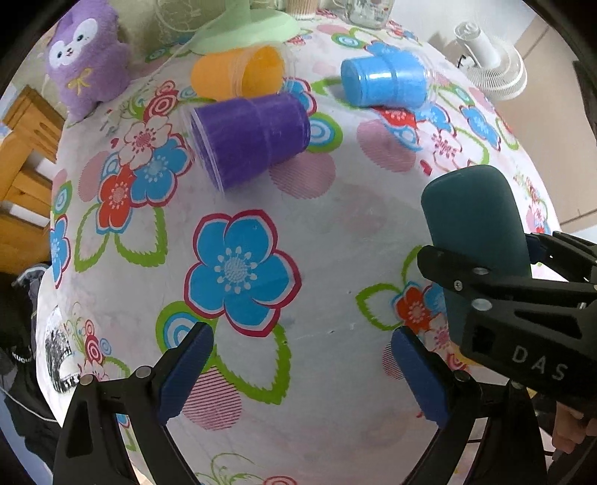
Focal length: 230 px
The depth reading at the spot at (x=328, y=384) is 15.4 cm.
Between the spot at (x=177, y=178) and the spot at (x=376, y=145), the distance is 18.5 cm.
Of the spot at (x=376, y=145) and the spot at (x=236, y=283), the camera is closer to the spot at (x=236, y=283).
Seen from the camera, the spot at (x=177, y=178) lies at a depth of 17.4 cm.
